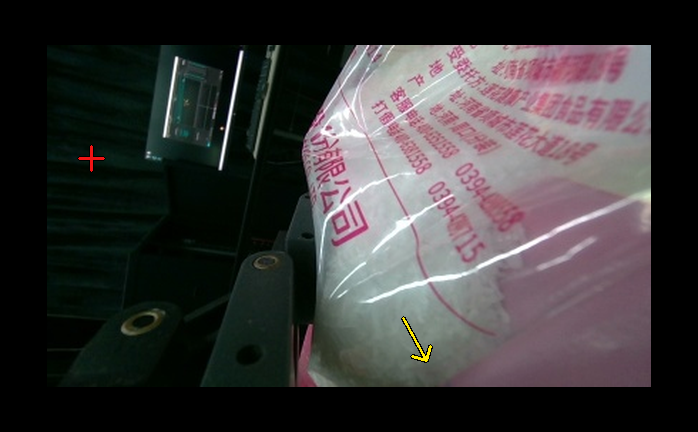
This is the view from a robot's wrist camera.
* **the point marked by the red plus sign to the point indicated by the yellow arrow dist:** 2.3 m
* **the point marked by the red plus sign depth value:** 1.8 m
